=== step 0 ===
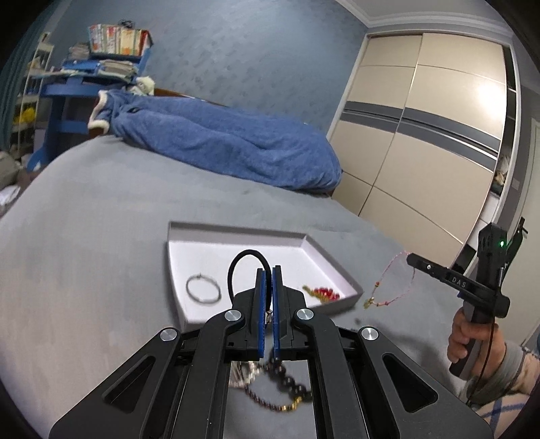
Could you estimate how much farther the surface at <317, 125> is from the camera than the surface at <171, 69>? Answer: around 0.78 meters
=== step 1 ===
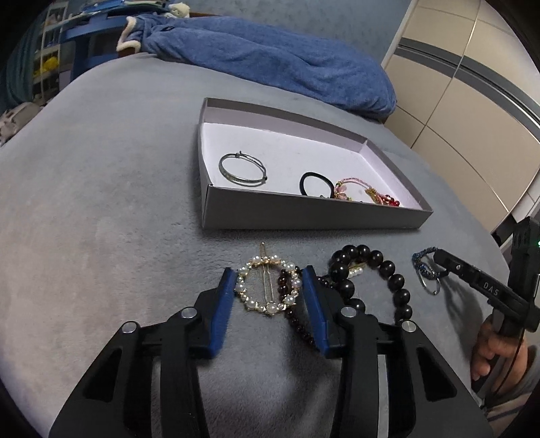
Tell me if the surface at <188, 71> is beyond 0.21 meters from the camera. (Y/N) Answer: Y
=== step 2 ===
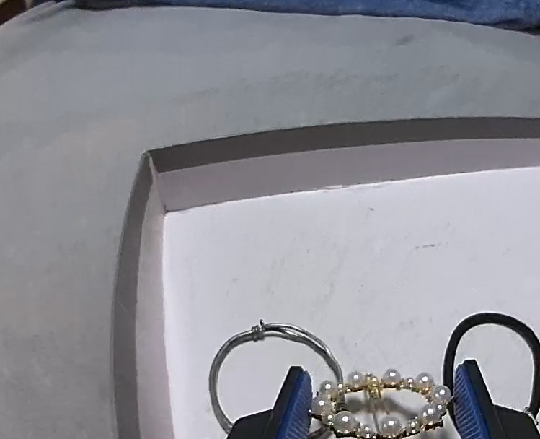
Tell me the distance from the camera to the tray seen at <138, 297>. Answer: around 0.15 meters
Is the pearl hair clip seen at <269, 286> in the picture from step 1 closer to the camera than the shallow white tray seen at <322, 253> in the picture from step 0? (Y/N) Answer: Y
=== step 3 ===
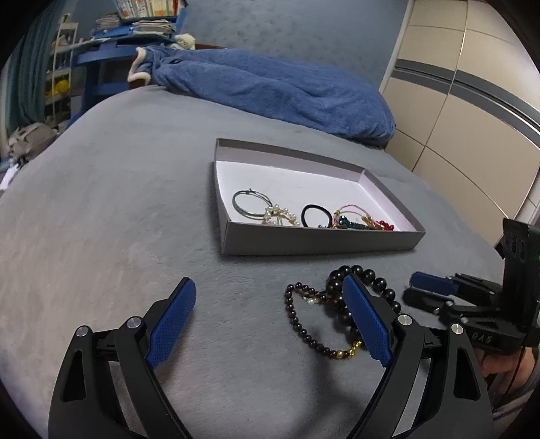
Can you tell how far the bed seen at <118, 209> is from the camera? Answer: around 0.16 meters
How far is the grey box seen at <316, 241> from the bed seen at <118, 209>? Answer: around 0.19 meters
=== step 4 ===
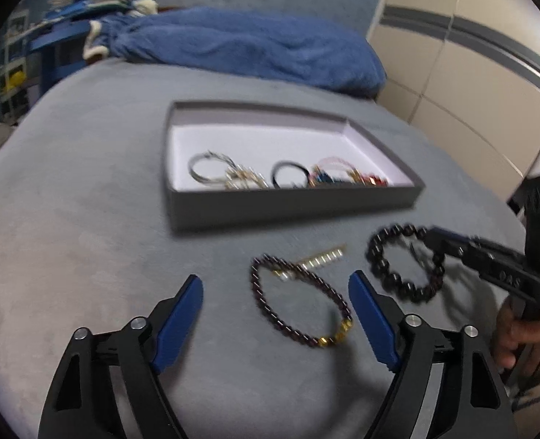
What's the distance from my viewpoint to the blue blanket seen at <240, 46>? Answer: around 0.71 meters
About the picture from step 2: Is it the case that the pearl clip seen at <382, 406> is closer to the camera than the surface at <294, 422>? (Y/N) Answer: N
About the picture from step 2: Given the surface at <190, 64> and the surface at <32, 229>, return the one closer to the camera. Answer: the surface at <32, 229>
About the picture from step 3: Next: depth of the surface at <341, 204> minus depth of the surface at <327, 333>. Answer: around 0.16 meters
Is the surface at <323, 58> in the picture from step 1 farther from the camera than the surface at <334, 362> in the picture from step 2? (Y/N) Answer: Y
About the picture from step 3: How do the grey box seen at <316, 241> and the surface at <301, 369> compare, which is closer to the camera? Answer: the surface at <301, 369>
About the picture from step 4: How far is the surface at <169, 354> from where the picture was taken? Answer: around 0.07 meters
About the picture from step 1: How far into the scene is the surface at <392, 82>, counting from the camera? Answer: around 1.34 meters
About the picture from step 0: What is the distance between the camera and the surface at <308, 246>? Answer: around 0.45 meters
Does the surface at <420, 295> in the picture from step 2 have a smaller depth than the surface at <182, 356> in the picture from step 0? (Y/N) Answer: N
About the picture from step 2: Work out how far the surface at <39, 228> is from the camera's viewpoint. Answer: around 0.22 meters
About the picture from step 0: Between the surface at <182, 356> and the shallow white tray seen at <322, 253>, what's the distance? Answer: around 0.39 meters
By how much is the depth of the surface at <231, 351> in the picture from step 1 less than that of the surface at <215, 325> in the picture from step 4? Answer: 0.02 meters
